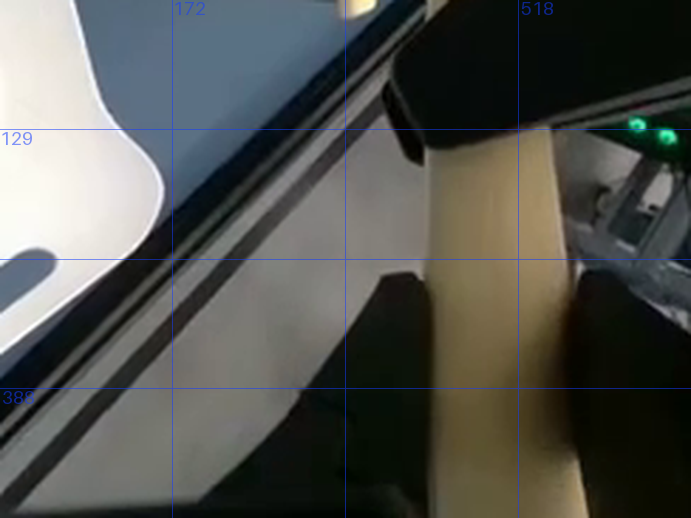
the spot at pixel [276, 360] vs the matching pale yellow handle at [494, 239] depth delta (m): 2.259
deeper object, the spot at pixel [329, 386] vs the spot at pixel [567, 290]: spot at pixel [567, 290]
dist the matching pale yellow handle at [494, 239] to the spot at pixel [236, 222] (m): 0.409
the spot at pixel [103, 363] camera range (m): 0.465
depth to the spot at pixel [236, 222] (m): 0.505
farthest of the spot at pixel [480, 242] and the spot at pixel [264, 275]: spot at pixel [264, 275]
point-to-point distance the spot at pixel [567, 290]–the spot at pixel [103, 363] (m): 0.394
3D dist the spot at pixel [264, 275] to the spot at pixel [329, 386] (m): 2.074
